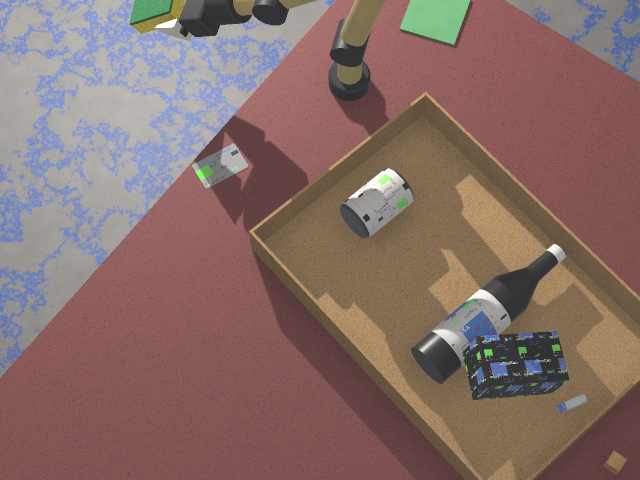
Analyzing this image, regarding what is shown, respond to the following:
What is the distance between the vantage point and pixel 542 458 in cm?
194.2

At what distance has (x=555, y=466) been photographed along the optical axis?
1.940 metres

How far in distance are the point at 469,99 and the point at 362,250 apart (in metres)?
0.354

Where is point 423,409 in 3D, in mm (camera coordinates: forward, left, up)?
(1974, -167, -274)

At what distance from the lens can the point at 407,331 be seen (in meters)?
2.026

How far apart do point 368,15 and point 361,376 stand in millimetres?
585

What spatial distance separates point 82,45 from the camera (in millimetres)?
3216

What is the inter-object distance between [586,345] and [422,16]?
2.248 ft

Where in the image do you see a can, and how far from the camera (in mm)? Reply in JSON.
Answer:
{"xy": [377, 203], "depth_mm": 2038}

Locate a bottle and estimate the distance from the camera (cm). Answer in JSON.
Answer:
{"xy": [482, 316], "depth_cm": 195.5}

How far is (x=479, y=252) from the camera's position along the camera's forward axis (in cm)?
208.0

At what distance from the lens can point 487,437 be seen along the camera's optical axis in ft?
6.417

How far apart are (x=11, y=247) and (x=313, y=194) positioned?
1.174m

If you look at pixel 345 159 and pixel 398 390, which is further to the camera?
pixel 345 159

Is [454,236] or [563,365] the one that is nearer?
[563,365]

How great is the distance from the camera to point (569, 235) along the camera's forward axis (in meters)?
2.019

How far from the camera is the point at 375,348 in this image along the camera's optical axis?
2015 mm

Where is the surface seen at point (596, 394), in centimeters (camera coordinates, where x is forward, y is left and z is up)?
(198.2, -44.9, -25.1)
